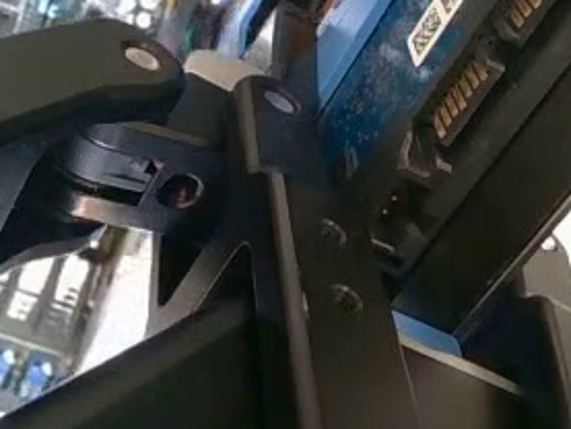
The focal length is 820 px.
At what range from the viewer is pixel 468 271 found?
11.0 centimetres

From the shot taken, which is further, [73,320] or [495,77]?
[73,320]

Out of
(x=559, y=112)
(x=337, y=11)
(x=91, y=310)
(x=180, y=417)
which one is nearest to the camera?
(x=180, y=417)

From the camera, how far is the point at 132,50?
10.8 centimetres

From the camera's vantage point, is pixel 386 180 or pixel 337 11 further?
pixel 337 11

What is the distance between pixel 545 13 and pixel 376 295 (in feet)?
0.129

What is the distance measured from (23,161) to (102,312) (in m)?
0.331

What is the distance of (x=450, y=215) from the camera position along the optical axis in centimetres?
10.8

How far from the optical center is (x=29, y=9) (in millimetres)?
447

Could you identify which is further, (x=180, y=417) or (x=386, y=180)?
(x=386, y=180)

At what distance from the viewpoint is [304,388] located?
7.3 centimetres

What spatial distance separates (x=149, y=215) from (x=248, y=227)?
0.021 metres

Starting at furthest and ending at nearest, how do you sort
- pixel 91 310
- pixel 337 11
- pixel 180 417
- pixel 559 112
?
pixel 91 310
pixel 337 11
pixel 559 112
pixel 180 417

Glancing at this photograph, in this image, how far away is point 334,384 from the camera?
7.5cm

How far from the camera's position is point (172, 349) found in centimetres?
8.0

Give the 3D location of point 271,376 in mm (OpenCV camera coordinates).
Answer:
(-1, 15, 78)

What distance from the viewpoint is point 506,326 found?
0.110 m

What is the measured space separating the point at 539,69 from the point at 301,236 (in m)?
0.036

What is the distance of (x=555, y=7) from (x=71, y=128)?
2.35 inches

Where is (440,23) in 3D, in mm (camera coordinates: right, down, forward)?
(21, -26, 108)

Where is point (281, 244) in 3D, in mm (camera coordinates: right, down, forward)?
(0, 3, 87)

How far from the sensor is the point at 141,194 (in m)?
0.109
